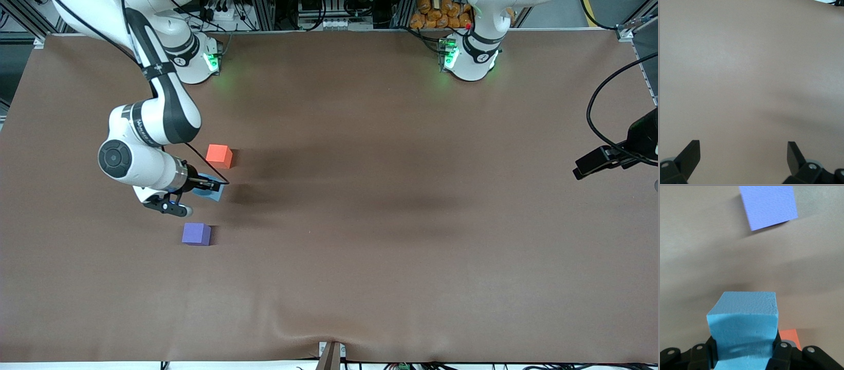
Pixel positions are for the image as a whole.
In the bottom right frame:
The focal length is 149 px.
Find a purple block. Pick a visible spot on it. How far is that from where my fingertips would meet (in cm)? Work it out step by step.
Where the fingertips would meet: pixel (747, 332), depth ≈ 16.4 cm
Purple block: pixel (768, 204), depth ≈ 17.7 cm
Ahead = object depth - fingertip depth = 17.7 - 16.4 = 1.3 cm
Right of the fingertips ≈ 2.5 cm
Down from the fingertips ≈ -14.9 cm
Distance = √(ahead² + right² + down²) = √(1.3² + 2.5² + (-14.9)²) = 15.2 cm
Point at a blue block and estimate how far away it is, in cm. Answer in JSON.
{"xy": [743, 331], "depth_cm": 11.8}
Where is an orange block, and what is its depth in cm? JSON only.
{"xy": [791, 336], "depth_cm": 29.2}
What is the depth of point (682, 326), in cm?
32.5
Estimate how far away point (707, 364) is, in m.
0.088
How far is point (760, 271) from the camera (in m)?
0.271
